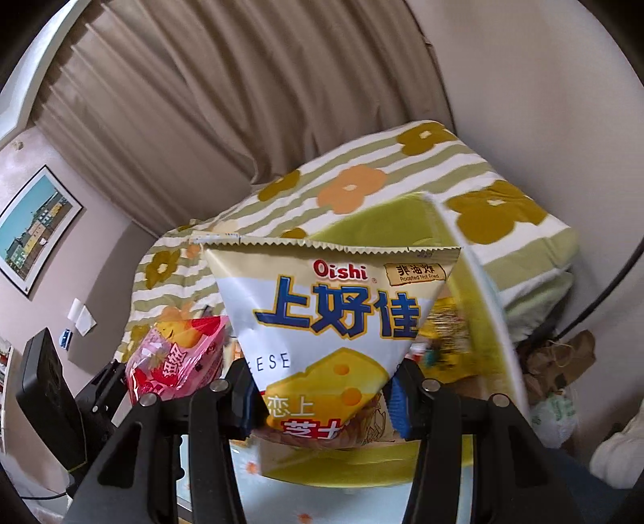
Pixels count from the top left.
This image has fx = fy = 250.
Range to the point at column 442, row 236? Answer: approx. 11.7 inches
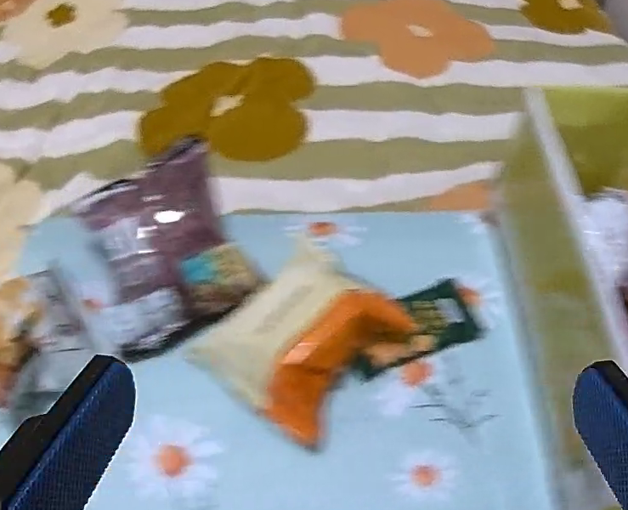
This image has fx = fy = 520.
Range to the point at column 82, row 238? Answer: approx. 16.2 inches
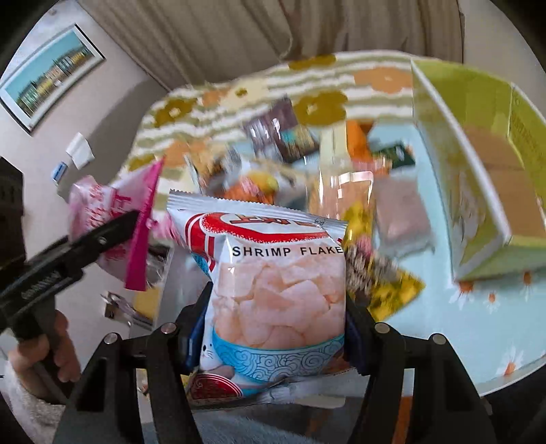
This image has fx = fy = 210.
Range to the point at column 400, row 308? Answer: approx. 7.5 inches
